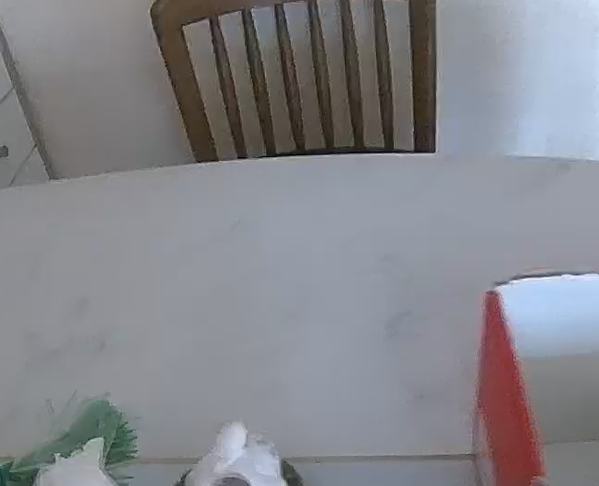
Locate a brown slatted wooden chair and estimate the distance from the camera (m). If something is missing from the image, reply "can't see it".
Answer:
(296, 62), 1.18 m
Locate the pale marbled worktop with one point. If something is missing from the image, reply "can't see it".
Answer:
(246, 282)
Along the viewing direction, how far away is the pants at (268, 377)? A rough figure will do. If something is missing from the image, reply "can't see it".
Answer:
can't see it
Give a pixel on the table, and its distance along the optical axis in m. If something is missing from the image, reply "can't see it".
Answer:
(190, 264), 0.49 m
